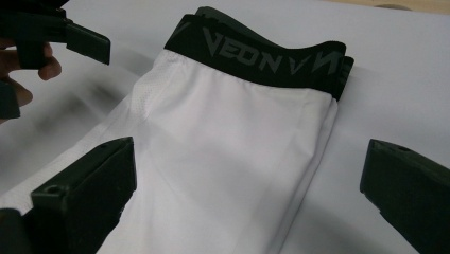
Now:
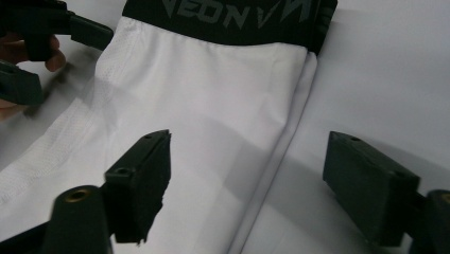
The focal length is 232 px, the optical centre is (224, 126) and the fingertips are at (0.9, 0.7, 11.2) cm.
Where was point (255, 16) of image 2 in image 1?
[287, 64]
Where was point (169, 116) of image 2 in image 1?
[202, 143]
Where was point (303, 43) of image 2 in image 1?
[329, 91]
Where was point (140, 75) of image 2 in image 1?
[178, 102]
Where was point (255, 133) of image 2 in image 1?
[286, 163]
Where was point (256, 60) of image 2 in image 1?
[287, 100]
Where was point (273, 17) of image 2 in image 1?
[304, 67]
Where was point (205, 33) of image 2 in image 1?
[242, 72]
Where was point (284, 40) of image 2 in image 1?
[315, 87]
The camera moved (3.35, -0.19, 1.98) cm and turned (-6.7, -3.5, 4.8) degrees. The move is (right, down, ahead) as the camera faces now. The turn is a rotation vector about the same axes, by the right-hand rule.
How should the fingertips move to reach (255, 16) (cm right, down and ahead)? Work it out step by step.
Match in image 1: (287, 64)
Lens distortion: small
With the camera's turn undone = (287, 64) rotated by (6.7, 3.5, -4.8) degrees = (298, 26)
Parallax in x = 298 - 255 = 43 px
Pixels from centre = 298 - 224 = 74 px
Depth = (focal length * move right - pixels from centre * move ahead) / parallax = (232 * 3.35 - 74 * 1.98) / 43 = (777.2 - 146.52) / 43 = 630.68 / 43 = 14.7 cm
Right of the camera = (x - centre x) * depth / focal length = (255 - 224) * 14.7 / 232 = 2.0 cm
Down from the camera = (y - centre y) * depth / focal length = (16 - 126) * 14.7 / 232 = -7.0 cm
From the fingertips = (right, down, depth) - fingertips = (2.0, -7.0, 14.7) - (0.9, 0.7, 11.2) = (1.1, -7.7, 3.5) cm
Between the fingers? no
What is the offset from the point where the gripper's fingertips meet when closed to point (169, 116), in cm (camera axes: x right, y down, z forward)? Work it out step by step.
Match in image 1: (202, 143)
Lens distortion: small
With the camera's turn undone = (202, 143) rotated by (6.7, 3.5, -4.8) degrees = (217, 117)
Parallax in x = 217 - 169 = 48 px
Pixels from centre = 217 - 224 = -7 px
Depth = (focal length * move right - pixels from centre * move ahead) / parallax = (232 * 3.35 - (-7) * 1.98) / 48 = (777.2 - (-13.86)) / 48 = 791.06 / 48 = 16.5 cm
Right of the camera = (x - centre x) * depth / focal length = (169 - 224) * 16.5 / 232 = -3.9 cm
Down from the camera = (y - centre y) * depth / focal length = (116 - 126) * 16.5 / 232 = -0.7 cm
From the fingertips = (right, down, depth) - fingertips = (-3.9, -0.7, 16.5) - (0.9, 0.7, 11.2) = (-4.8, -1.4, 5.3) cm
Between the fingers? no
